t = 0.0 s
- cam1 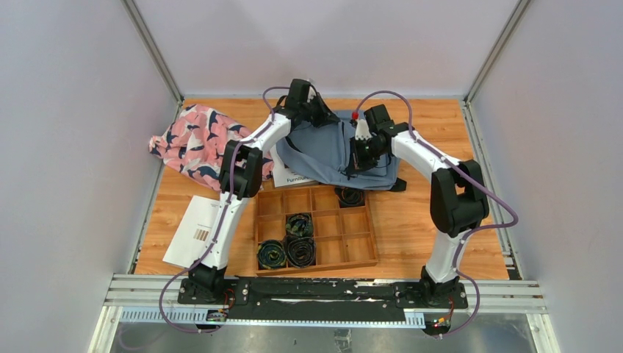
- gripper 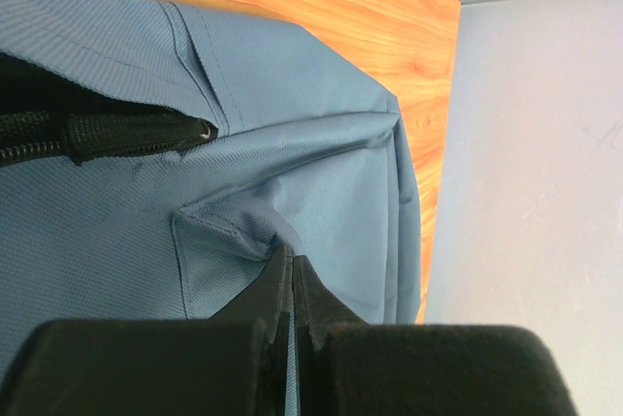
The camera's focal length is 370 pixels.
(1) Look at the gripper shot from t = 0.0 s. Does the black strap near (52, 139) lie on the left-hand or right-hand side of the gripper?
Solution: Left
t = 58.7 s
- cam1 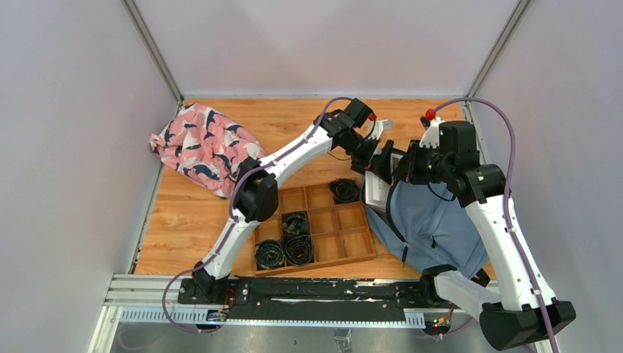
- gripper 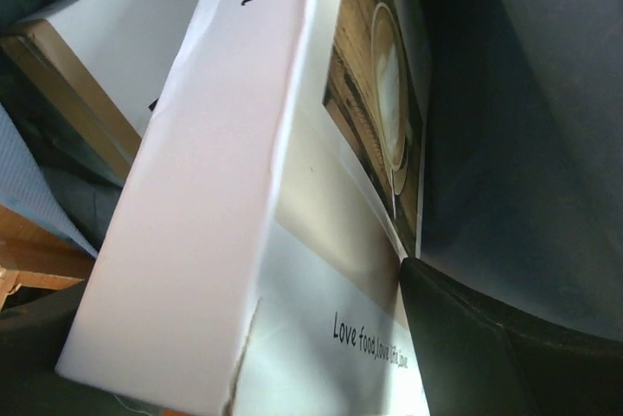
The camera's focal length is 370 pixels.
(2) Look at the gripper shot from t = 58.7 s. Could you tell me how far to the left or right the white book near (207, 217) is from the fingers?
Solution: 1.5 cm to the left
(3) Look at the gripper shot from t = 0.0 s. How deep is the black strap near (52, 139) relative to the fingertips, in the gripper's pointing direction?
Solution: 0.8 cm
